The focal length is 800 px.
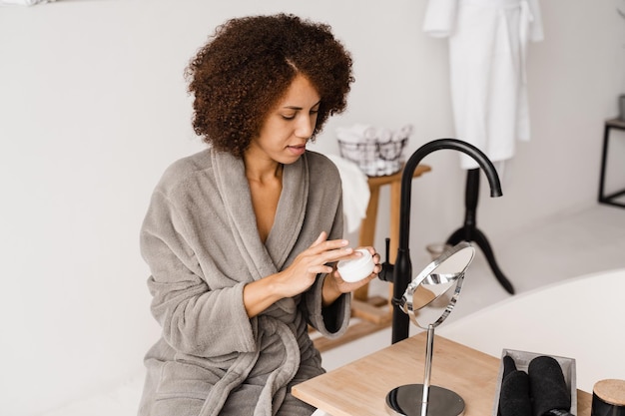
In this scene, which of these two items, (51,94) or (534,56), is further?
(534,56)

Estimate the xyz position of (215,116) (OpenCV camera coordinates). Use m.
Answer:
(-0.20, -0.18, 1.62)

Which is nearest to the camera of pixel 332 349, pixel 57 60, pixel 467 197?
pixel 57 60

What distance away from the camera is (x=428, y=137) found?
362 cm

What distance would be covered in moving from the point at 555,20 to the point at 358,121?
1.58 m

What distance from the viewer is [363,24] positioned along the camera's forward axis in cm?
319

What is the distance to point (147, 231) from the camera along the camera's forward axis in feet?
5.45

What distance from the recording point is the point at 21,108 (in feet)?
7.59

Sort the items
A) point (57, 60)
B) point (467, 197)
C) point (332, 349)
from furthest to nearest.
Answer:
point (467, 197)
point (332, 349)
point (57, 60)

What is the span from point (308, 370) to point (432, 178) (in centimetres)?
208

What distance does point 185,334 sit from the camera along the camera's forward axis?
1.61 metres

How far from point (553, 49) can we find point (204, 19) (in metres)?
2.29

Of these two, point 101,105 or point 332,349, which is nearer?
point 101,105

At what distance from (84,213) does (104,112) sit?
1.06ft

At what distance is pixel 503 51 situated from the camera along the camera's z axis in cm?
328

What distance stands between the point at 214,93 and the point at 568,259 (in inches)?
111

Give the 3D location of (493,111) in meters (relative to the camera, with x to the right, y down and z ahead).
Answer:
(0.76, -0.40, 3.36)

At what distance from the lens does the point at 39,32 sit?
2.30 meters

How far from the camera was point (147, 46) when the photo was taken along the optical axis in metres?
2.54

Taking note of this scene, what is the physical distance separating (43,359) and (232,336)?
1162mm

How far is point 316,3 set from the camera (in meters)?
2.98

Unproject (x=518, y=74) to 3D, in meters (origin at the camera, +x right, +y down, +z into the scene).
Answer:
(0.87, -0.56, 3.39)
